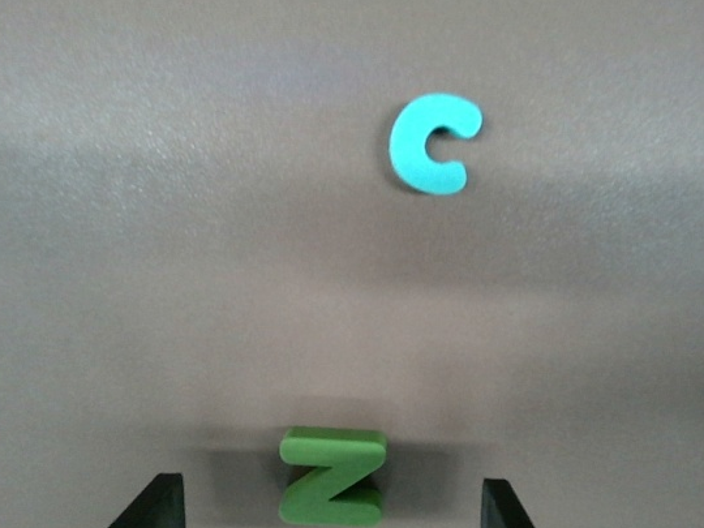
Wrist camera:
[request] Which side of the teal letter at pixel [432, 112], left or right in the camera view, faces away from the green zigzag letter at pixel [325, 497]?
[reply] right
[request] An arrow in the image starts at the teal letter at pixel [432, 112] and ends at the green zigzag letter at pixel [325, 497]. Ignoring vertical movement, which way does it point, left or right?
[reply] left
